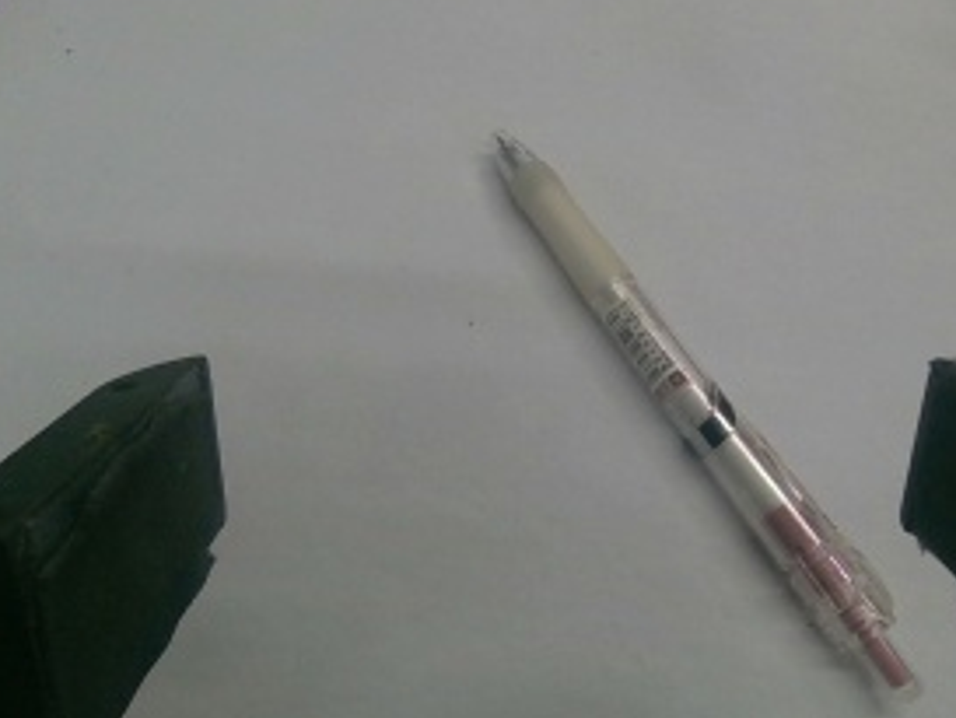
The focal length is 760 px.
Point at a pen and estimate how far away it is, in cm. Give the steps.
Pixel: (695, 422)
Opposite edges: (498, 135), (918, 695)
Size in pixels = √((918 - 498)² + (695 - 135)²) = 700 px
True size ≈ 15.3 cm
Depth = focal length · true size / size in pixels = 760 · 15.3 / 700 = 16.6 cm
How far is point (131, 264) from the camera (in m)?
0.160
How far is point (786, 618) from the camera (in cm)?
14.4
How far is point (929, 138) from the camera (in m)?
0.256
